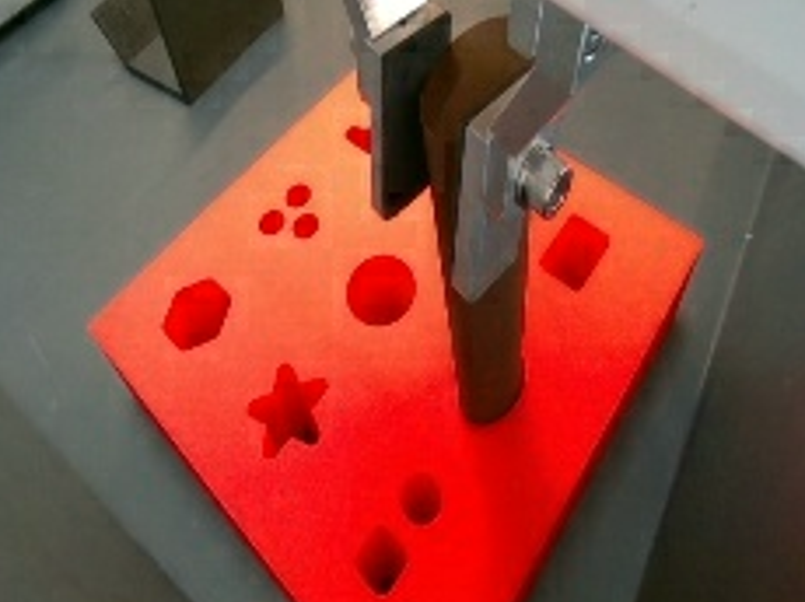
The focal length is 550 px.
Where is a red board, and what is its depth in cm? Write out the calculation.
Location: (292, 348)
Edge pixels: (142, 274), (572, 502)
Size in pixels = sqrt((572 - 142)**2 + (502 - 274)**2) = 487 px
Physical size ~ 23.5 cm
Distance = focal length * physical size / size in pixels = 550 * 23.5 / 487 = 26.5 cm
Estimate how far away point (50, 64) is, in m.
0.497
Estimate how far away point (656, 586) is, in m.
0.237
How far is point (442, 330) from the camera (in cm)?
26.5
